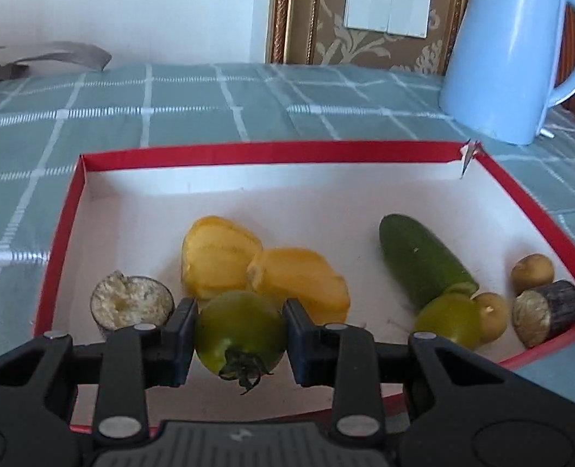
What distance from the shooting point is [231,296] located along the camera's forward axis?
13.4 cm

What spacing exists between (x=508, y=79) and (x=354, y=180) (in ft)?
0.967

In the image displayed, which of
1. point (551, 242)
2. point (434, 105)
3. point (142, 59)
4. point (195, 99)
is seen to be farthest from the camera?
point (142, 59)

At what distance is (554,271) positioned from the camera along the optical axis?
0.729ft

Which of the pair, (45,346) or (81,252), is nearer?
(45,346)

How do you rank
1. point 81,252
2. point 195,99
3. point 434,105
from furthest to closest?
1. point 434,105
2. point 195,99
3. point 81,252

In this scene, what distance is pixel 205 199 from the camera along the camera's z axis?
26.9 centimetres

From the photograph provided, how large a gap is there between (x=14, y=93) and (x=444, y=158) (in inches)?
19.09

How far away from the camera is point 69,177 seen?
277 millimetres

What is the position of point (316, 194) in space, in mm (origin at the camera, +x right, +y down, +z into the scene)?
(21, -28, 290)

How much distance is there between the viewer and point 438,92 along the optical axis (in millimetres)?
565

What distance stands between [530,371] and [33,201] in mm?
340

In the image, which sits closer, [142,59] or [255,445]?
[255,445]

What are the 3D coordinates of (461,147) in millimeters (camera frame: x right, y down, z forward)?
(153, -72, 326)

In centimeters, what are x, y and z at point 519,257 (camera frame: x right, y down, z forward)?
(17.3, 2.0, 26.7)

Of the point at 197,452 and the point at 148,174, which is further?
the point at 148,174

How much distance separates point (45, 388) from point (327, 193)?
0.811 feet

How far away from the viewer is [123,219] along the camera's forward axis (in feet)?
0.797

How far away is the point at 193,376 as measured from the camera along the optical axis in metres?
0.170

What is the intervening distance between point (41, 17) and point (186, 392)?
26.72 inches

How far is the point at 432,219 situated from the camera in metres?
0.288

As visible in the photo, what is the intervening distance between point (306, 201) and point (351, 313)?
9.7 cm

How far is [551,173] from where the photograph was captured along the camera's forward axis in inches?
16.25
